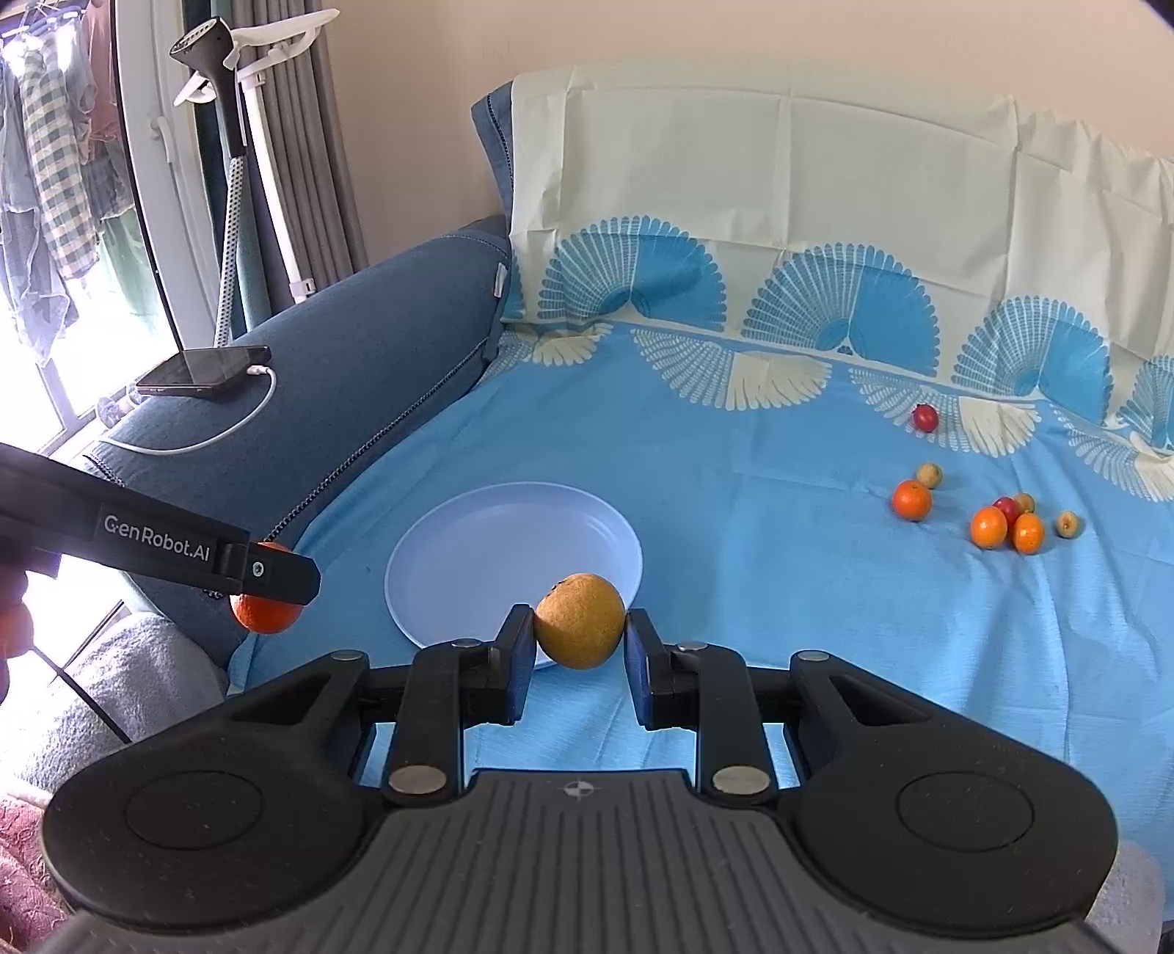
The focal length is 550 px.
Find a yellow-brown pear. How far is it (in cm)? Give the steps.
Pixel: (580, 621)
Endpoints: (550, 590), (613, 653)
Apparent size = √((613 - 550)² + (653 - 590)²) = 89 px
True size ≈ 2.1 cm
Distance = focal length · true size / apparent size = 550 · 2.1 / 89 = 13.0 cm
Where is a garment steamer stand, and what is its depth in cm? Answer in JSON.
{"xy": [235, 184], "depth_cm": 65.1}
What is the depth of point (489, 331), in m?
0.736
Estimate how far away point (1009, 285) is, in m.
0.515
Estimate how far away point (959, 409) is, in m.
0.541
